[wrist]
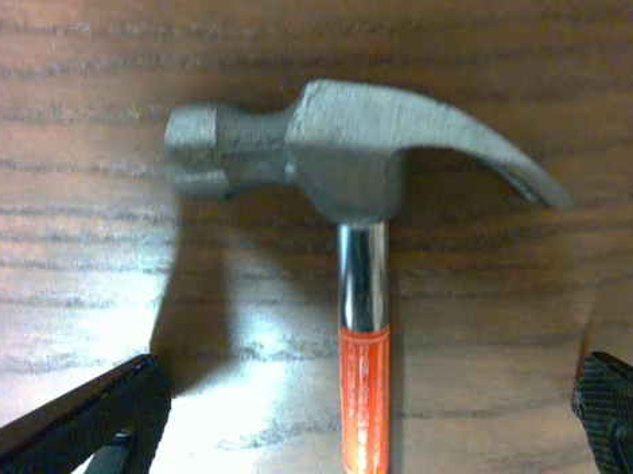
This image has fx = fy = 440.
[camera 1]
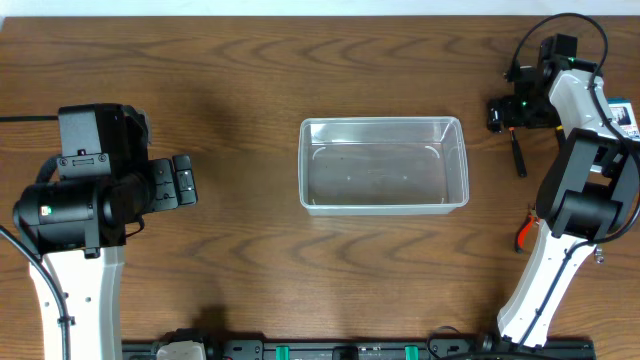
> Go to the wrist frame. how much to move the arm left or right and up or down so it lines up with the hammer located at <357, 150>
left 0.1 centimeters; up 5.3 centimeters
